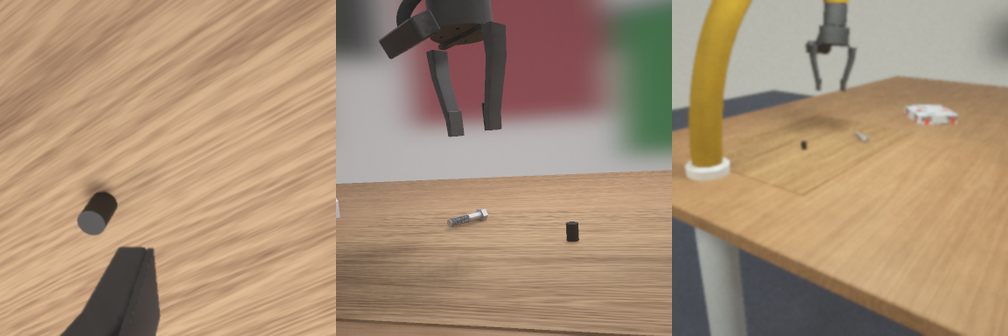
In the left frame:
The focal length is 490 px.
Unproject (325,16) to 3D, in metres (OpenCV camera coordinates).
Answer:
(0.069, -0.066, 0.214)

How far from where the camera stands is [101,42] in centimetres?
24.2

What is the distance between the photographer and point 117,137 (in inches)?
10.32

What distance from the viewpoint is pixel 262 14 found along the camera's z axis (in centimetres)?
22.0

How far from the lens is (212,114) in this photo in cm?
24.5

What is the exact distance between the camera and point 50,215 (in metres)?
0.293

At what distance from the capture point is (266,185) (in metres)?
0.255

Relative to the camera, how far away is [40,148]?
0.275 metres

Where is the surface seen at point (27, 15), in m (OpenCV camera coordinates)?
(-0.063, -0.070, 0.245)

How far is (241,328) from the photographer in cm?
30.2

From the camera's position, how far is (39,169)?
11.05 inches
